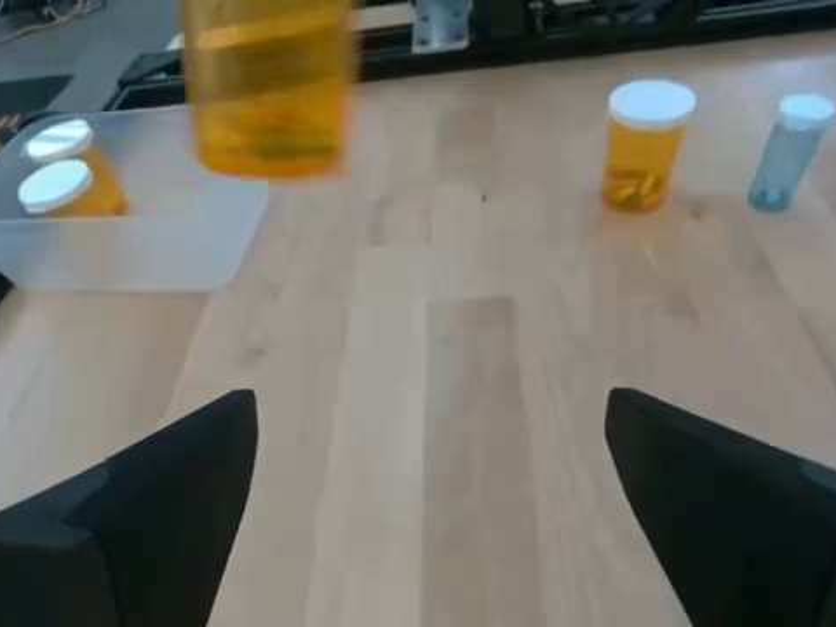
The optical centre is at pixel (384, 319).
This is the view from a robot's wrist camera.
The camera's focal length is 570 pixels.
Q: State the position of the small pale bottle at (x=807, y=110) relative to the fingertips of the gripper as x, y, z values in m, with the camera axes being x right, y down, z forward.
A: (0.211, -0.128, 0.182)
